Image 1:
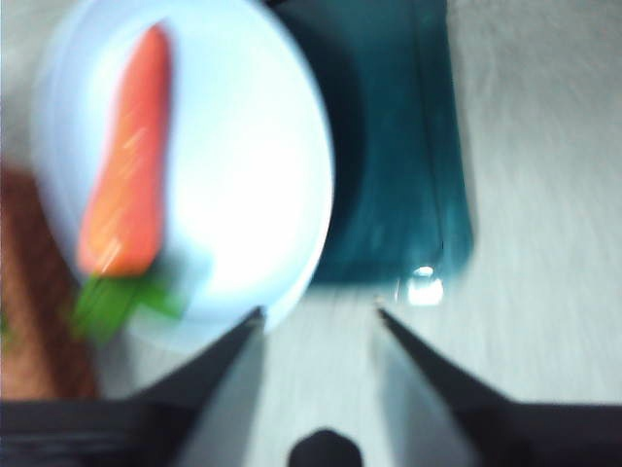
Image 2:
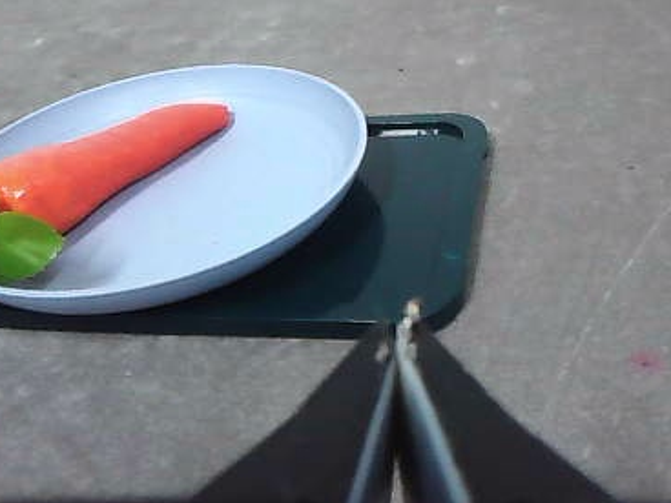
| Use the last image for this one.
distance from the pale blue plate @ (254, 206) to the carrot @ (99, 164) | 73 millimetres |
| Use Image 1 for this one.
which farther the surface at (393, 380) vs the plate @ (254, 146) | The plate @ (254, 146) |
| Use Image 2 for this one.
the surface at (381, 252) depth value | 351 millimetres |
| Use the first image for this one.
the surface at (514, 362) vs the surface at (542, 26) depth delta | 38 millimetres |
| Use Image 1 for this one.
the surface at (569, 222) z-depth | 194 millimetres |
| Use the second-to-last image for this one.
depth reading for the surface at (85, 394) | 320 millimetres |
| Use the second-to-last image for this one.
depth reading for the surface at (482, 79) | 195 millimetres |
